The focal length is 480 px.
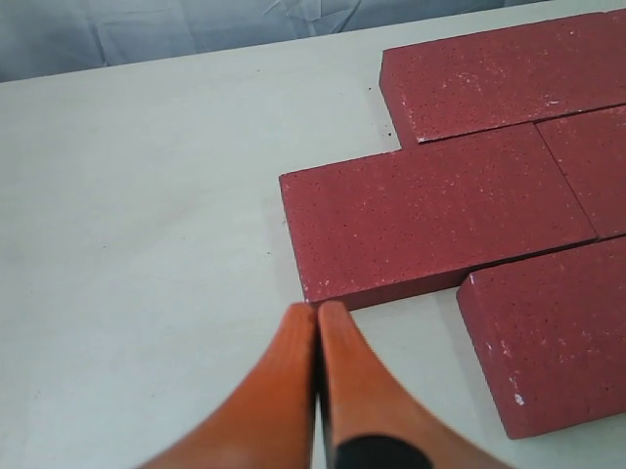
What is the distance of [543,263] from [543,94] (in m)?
0.173

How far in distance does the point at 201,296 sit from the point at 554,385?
281mm

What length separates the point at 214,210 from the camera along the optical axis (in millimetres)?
462

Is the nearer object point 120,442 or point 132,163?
point 120,442

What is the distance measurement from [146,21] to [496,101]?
0.395 meters

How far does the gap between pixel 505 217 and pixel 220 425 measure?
369 millimetres

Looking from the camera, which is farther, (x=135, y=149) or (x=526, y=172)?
(x=135, y=149)

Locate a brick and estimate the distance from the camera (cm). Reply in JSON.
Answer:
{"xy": [430, 220], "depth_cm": 39.5}

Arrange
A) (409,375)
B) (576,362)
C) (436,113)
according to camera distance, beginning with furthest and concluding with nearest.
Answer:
(436,113) → (409,375) → (576,362)

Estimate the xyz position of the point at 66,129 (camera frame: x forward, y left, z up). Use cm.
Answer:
(51.3, 25.9, 8.8)

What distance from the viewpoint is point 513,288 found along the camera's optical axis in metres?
0.367

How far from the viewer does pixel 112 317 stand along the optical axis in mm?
415

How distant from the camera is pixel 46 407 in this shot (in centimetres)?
38.2

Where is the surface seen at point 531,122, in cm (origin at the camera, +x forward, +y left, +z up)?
(44.2, -20.0, 8.2)

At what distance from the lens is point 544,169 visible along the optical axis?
1.362ft

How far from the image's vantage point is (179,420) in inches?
14.77

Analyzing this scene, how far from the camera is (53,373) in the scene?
39.5cm

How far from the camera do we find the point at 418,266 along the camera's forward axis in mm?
376
